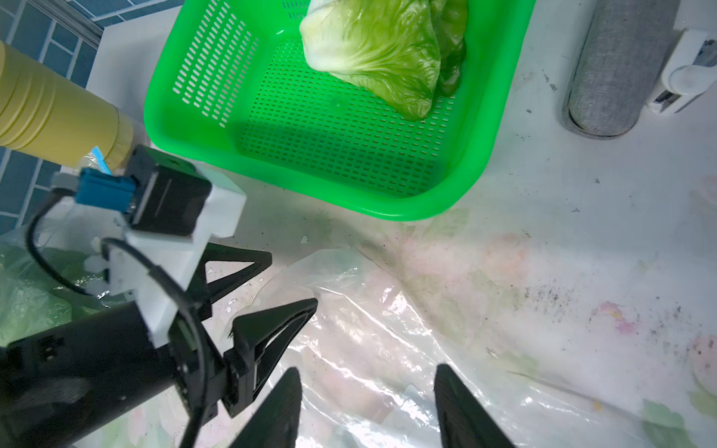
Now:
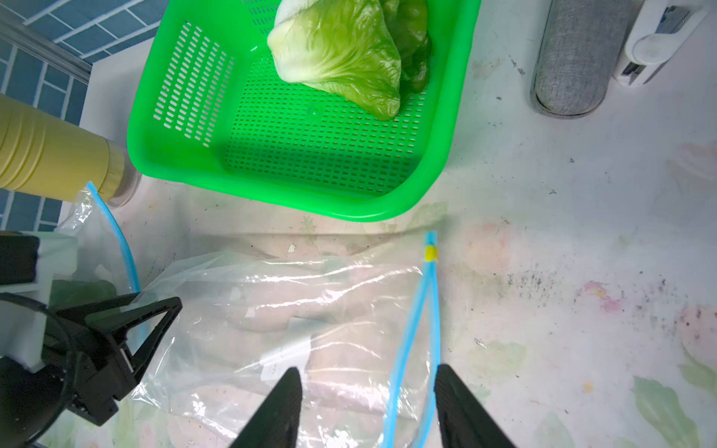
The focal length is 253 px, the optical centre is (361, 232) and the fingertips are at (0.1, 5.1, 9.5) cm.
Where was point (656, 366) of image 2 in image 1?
[666, 391]
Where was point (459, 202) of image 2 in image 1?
[481, 210]
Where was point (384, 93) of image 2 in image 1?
[417, 93]
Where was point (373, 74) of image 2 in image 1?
[410, 72]
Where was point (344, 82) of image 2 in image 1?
[376, 77]
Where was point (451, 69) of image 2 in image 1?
[495, 77]
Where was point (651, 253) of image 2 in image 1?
[669, 279]
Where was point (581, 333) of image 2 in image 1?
[594, 352]
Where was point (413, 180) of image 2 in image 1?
[450, 183]
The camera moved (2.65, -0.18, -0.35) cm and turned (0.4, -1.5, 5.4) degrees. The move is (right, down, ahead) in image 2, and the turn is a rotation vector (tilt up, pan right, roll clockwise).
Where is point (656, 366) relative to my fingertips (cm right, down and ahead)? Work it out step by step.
Match in image 1: (666, 391)
Lens distortion: small
Corrected for the turn = (666, 391) rotated by (-0.4, 1.5, -5.4) degrees = (699, 368)
Disparity in x = 699 - 656 = 43 px
Pixels from centre = 699 - 361 = 338 px
Depth = (focal length * move right - pixels from centre * move ahead) / disparity = (253 * 2.65 - 338 * (-0.35)) / 43 = (670.45 - (-118.3)) / 43 = 788.75 / 43 = 18.3 cm
Right of the camera ≈ 21.5 cm
Down from the camera ≈ 9.1 cm
From the fingertips = (right, down, depth) - fingertips = (21.5, 9.1, 18.3) - (0.1, 5.1, 9.5) = (21.4, 4.0, 8.8) cm
If I closed now, would that point be between the fingertips? no
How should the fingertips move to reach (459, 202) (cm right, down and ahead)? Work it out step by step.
Match in image 1: (481, 210)
Lens distortion: small
Corrected for the turn = (481, 210) rotated by (-0.4, 1.5, -5.4) degrees = (487, 200)
Disparity in x = 487 - 459 = 28 px
Pixels from centre = 487 - 361 = 126 px
Depth = (focal length * move right - pixels from centre * move ahead) / disparity = (253 * 2.65 - 126 * (-0.35)) / 28 = (670.45 - (-44.1)) / 28 = 714.55 / 28 = 25.5 cm
Right of the camera ≈ 9.9 cm
Down from the camera ≈ -2.8 cm
From the fingertips = (right, down, depth) - fingertips = (9.9, -2.8, 25.5) - (0.1, 5.1, 9.5) = (9.8, -7.9, 16.0) cm
If I closed now, would that point be between the fingertips? no
